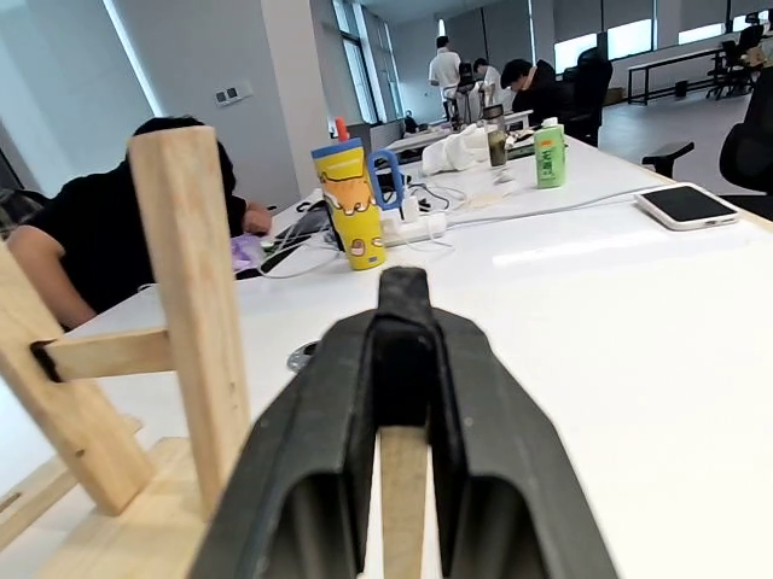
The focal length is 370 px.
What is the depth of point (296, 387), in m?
0.068
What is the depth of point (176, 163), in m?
0.152
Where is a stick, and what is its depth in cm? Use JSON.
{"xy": [404, 483], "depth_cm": 8.7}
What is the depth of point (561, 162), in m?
0.788
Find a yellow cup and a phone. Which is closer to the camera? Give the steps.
Yellow cup: at (350, 200), depth ≈ 59.3 cm
Phone: at (686, 205), depth ≈ 51.3 cm
Comparison: 51.3 < 59.3
Answer: phone
